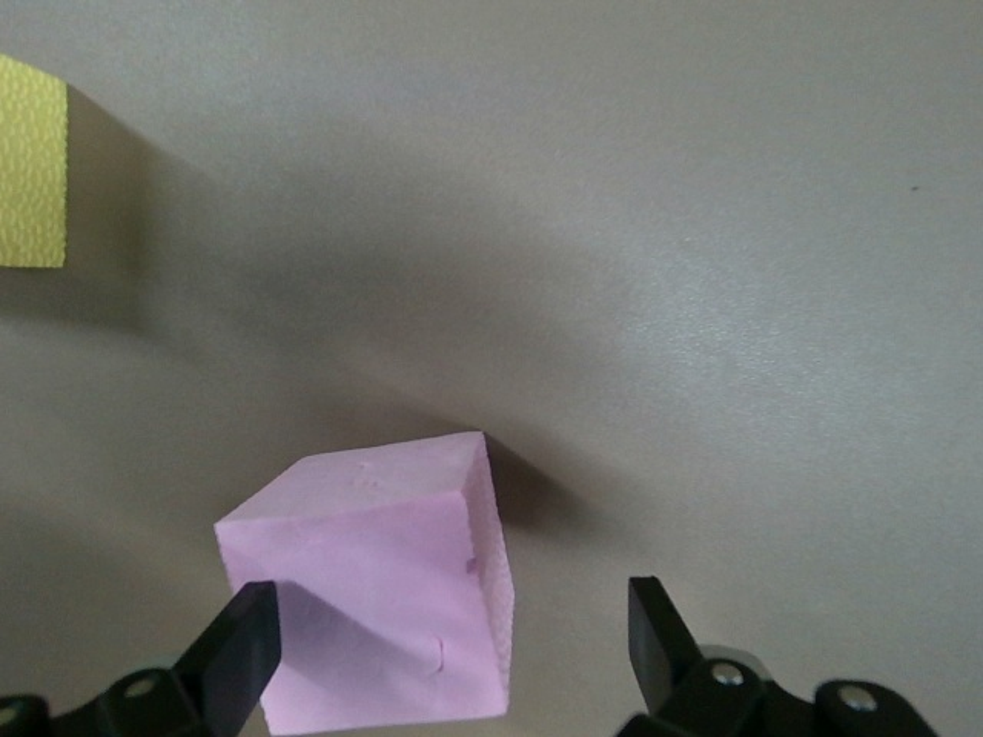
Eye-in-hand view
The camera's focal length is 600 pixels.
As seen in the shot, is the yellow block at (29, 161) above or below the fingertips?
Above.
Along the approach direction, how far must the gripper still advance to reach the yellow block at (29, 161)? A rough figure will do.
3 cm.
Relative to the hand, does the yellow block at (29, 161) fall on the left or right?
Left.
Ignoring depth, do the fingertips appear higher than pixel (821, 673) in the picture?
Yes.
